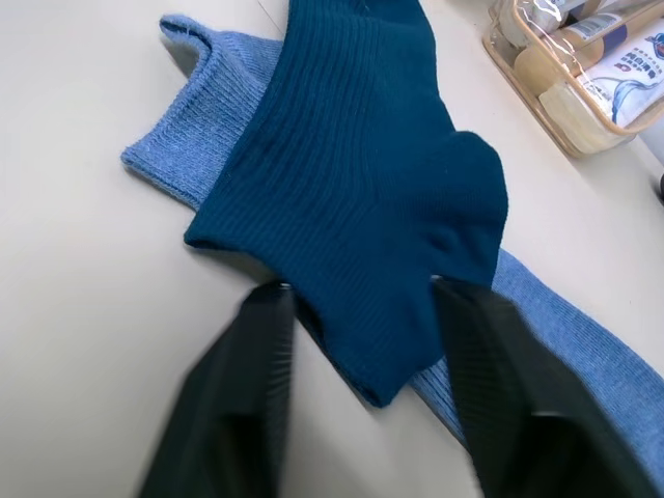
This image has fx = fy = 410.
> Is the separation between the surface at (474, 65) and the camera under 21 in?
yes
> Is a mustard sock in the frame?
no
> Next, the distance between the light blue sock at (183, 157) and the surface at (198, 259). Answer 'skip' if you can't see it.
about 1.1 in
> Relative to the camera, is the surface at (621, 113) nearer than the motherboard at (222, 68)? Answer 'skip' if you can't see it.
skip
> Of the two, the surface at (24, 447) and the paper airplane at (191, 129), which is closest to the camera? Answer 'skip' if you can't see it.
skip
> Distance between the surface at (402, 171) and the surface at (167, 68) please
about 3.0 in
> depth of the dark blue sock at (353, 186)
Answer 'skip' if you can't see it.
about 4.7 in
